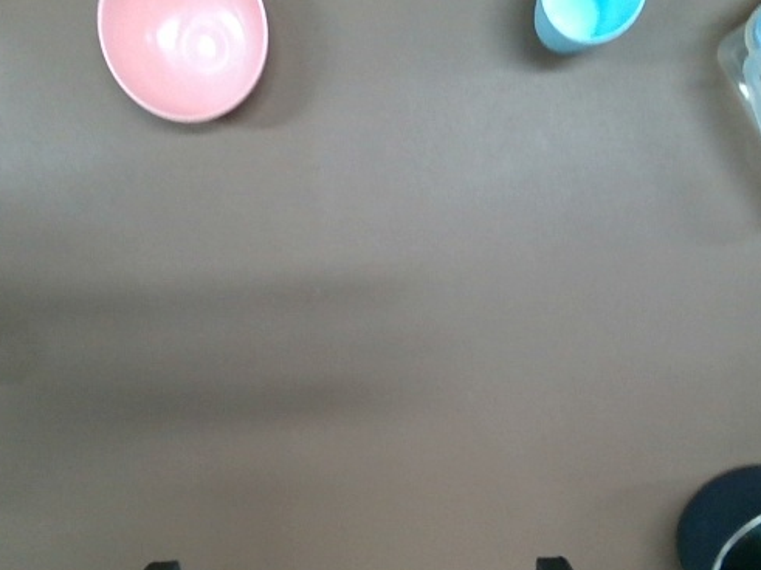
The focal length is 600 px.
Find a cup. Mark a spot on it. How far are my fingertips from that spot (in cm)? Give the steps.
Where the fingertips would meet: at (362, 566), depth ≈ 16.4 cm
Cup: at (586, 11), depth ≈ 49.0 cm
Forward = object depth − fingertip depth = 49.0 − 16.4 = 32.6 cm
Right of the fingertips ≈ 16.3 cm
Down from the fingertips ≈ -33.7 cm
Straight-line distance = √(forward² + right² + down²) = √(32.6² + 16.3² + (-33.7)²) = 49.6 cm
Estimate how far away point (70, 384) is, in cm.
59.2
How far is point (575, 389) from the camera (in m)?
0.574
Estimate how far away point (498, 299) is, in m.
0.556
